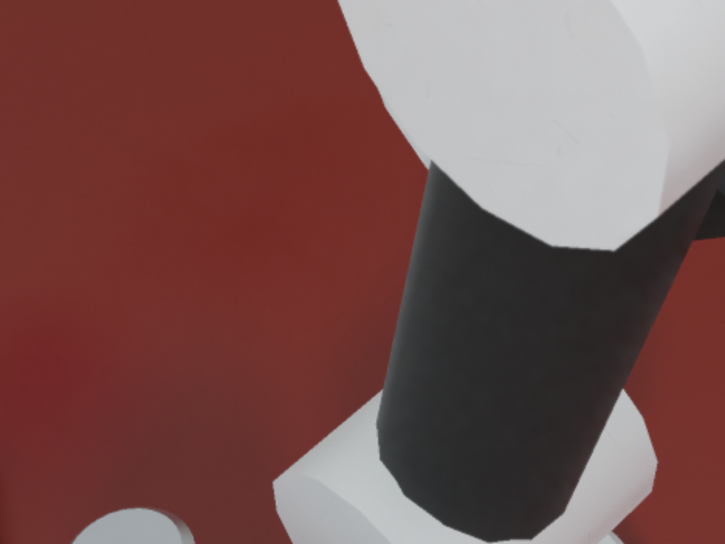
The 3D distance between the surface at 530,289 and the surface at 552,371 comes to 44 mm.
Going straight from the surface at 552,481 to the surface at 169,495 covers 318 mm.
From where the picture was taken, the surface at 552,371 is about 491 mm away.
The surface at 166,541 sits 648 mm from the camera.
